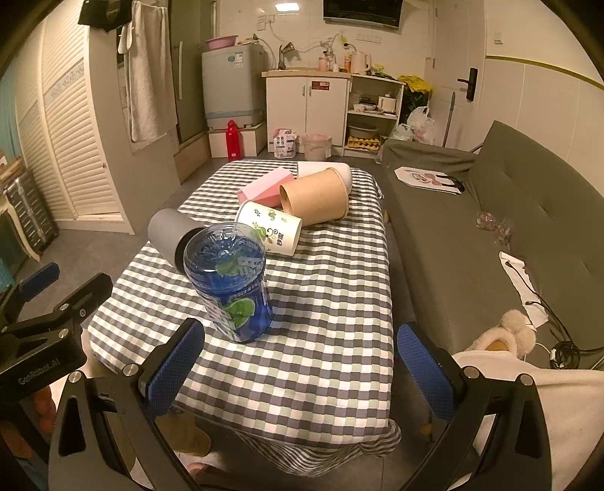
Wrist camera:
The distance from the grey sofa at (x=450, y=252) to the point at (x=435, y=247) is 55 millimeters.
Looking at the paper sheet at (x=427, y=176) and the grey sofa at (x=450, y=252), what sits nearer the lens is the grey sofa.
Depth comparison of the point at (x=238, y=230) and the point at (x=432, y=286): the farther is the point at (x=432, y=286).
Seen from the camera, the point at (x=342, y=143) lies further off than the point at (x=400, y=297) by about 1014 millimeters.
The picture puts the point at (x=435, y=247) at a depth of 666 millimeters.
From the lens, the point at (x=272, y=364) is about 214 millimeters away.
